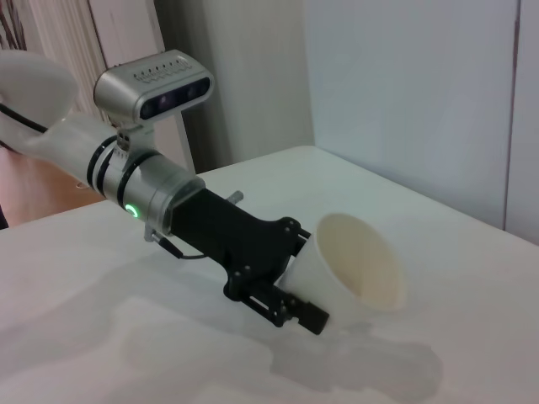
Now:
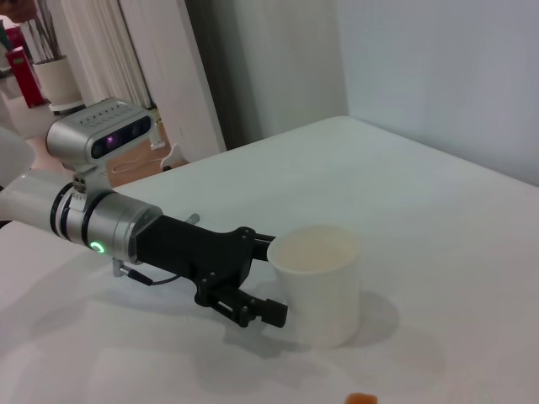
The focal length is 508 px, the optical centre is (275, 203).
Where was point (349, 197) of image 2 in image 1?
[312, 227]
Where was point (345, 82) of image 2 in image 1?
[313, 112]
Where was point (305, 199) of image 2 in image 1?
hidden
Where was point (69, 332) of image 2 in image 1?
[22, 359]
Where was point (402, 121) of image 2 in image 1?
[366, 154]
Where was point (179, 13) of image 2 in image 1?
[153, 35]
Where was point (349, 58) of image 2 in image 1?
[317, 90]
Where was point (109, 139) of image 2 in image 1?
moved
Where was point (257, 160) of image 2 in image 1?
[224, 186]
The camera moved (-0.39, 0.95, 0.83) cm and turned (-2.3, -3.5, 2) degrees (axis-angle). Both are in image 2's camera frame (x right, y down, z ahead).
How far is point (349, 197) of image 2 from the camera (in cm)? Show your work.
Match in image 1: (312, 227)
Lens distortion: small
Without the rotation = (312, 227) rotated by (2.3, 3.5, -2) degrees = (344, 205)
Disparity in y = 205 - 197 = 8 px, too small to triangulate
Depth by eye ≈ 65.7 cm
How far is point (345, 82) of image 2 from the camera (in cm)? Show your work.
Match in image 1: (313, 112)
Lens distortion: small
Without the rotation = (313, 112) rotated by (2.3, 3.5, -2) degrees = (341, 88)
Disparity in y = 88 - 82 = 6 px, too small to triangulate
Depth by eye ≈ 92.8 cm
